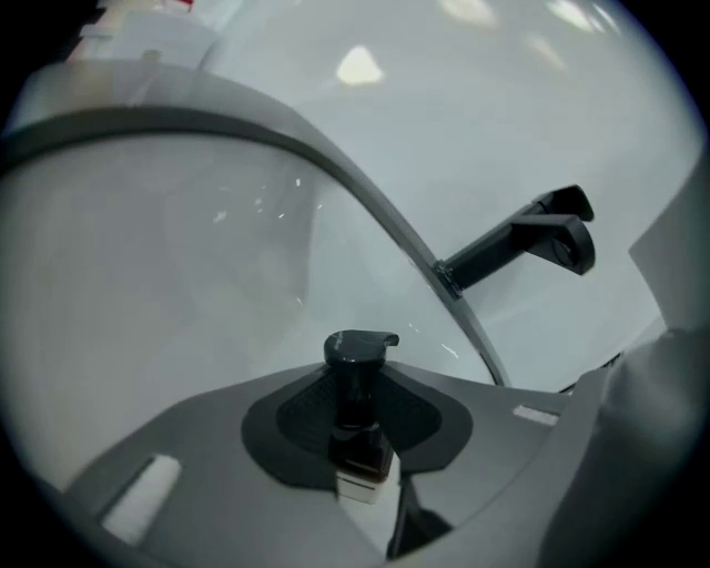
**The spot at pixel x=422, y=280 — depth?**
17.9 cm

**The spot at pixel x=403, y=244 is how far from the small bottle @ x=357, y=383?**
13.9 cm

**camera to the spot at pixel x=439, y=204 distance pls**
22.4 cm

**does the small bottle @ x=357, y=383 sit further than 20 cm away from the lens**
No

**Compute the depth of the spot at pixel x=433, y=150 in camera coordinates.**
19.1 cm

